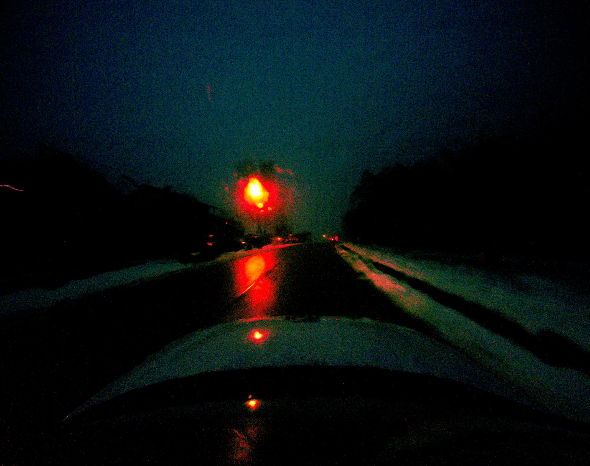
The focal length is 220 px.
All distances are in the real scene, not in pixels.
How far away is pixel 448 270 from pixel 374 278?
2.81 meters

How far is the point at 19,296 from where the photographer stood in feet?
16.4

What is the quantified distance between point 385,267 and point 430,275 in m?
2.52

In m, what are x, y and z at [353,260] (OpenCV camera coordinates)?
(2.78, 1.44, 11.30)

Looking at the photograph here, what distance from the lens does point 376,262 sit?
10506mm

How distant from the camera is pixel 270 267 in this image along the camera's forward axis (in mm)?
9996

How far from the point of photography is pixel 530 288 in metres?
5.60

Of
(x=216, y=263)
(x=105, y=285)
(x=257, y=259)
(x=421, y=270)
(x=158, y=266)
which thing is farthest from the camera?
(x=257, y=259)

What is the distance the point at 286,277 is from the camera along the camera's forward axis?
25.7 ft

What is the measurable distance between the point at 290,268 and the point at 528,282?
26.7 feet

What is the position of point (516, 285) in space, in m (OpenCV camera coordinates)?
(5.40, 1.33, 5.49)

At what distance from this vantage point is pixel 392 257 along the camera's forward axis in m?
11.2

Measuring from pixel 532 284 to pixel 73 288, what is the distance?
489 inches

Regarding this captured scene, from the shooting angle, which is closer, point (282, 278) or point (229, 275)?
point (282, 278)

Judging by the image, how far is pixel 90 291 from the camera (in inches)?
218

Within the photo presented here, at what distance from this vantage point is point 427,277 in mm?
6480

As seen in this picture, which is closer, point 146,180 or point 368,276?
point 146,180

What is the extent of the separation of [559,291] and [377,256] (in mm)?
7305

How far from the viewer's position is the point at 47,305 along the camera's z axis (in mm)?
4527

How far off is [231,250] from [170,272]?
11614 millimetres

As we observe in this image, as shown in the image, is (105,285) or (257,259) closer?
(105,285)

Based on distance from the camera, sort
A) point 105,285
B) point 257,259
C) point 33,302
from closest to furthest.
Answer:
point 33,302
point 105,285
point 257,259

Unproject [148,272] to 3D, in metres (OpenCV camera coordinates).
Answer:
(-5.64, 1.51, 8.29)
